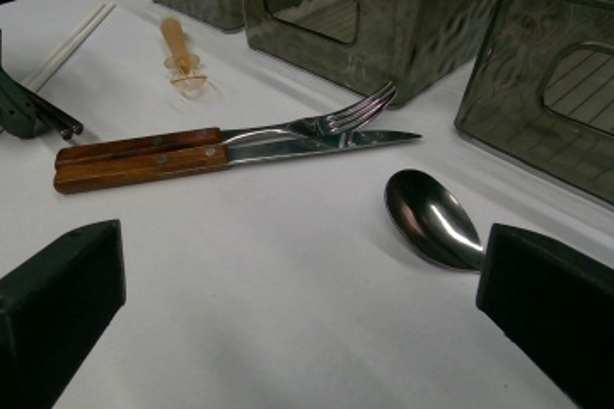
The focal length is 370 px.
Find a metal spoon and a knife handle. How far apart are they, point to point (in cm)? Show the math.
Metal spoon: pixel (428, 217), depth: about 15.4 cm
Knife handle: pixel (98, 174), depth: about 20.5 cm
Gap across the image: about 16.2 cm
Depth gap = 20.5 - 15.4 = 5.1 cm
Distance = sqrt(gap across the image^2 + depth gap^2) = sqrt(16.2^2 + 5.1^2) = 17.0 cm
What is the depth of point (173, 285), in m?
0.162
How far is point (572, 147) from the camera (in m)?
0.167
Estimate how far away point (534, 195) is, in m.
0.175
